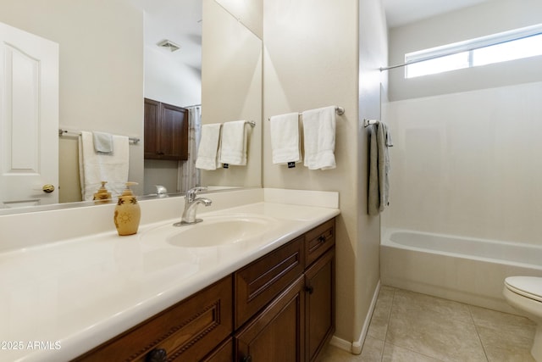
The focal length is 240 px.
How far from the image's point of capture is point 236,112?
1.61 meters

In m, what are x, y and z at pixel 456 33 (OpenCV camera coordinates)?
(1.91, -1.51, 2.45)

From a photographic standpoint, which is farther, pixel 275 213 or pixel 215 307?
pixel 275 213

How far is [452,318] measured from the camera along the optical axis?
5.52 ft

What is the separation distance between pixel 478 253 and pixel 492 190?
0.61 metres

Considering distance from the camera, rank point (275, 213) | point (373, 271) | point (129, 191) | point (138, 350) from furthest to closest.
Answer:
point (373, 271) → point (275, 213) → point (129, 191) → point (138, 350)

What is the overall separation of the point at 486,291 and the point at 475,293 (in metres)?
0.07

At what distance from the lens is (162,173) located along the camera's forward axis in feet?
3.78

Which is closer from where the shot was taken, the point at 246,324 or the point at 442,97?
the point at 246,324

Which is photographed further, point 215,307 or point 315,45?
point 315,45

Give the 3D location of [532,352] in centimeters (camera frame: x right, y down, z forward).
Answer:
(145, 95, 133)

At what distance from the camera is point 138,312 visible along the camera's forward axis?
0.40 m

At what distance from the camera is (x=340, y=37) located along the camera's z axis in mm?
1406

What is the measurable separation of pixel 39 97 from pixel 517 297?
2410 millimetres

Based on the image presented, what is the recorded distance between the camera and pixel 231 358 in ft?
2.08

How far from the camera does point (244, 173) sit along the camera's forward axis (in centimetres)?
164

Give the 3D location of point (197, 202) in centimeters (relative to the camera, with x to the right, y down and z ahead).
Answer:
(-34, 10, 110)

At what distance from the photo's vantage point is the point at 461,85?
7.98 ft

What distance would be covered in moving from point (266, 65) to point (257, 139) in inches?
21.0

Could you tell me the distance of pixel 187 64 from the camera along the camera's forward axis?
49.5 inches

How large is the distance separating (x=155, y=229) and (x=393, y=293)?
78.9 inches

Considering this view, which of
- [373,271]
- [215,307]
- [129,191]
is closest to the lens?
[215,307]

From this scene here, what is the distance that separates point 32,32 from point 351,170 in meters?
1.43
